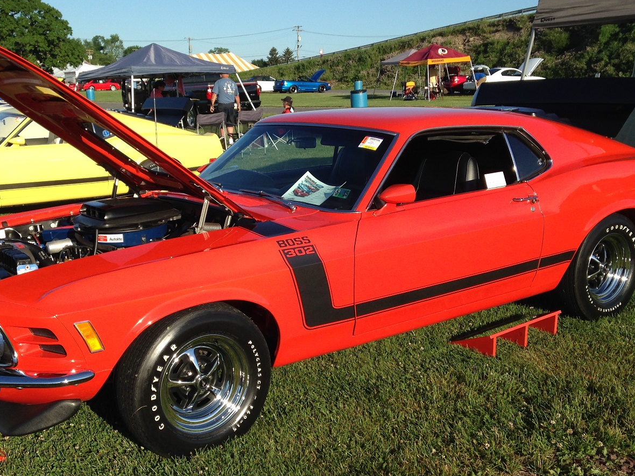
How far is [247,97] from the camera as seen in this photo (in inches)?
662

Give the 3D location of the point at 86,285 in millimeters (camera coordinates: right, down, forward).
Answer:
(-966, 197, 2741)

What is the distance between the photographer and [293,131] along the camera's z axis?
4.24m

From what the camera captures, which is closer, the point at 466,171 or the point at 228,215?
the point at 228,215

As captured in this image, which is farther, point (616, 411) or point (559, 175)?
point (559, 175)

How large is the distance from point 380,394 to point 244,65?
24.1 metres

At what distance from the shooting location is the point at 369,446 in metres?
3.14

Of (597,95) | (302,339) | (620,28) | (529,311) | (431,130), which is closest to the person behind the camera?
(302,339)

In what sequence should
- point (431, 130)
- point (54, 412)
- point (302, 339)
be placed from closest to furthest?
point (54, 412) < point (302, 339) < point (431, 130)

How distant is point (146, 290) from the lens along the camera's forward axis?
9.19 ft

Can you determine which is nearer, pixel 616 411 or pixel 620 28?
pixel 616 411

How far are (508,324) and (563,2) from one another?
6.53 metres

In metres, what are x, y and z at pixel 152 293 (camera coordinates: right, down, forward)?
(-0.70, 0.24, 2.80)

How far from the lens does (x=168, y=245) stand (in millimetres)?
3208

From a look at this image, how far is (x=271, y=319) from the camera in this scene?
3255 millimetres

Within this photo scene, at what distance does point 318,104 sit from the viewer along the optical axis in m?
30.2

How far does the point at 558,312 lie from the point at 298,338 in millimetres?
2017

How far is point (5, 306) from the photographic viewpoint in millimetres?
2673

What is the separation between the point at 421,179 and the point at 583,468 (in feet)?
6.38

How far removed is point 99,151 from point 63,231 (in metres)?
0.56

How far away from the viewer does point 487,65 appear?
146 ft

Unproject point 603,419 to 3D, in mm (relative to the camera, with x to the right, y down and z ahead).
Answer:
(1401, 896, 3372)

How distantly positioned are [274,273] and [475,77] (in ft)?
116
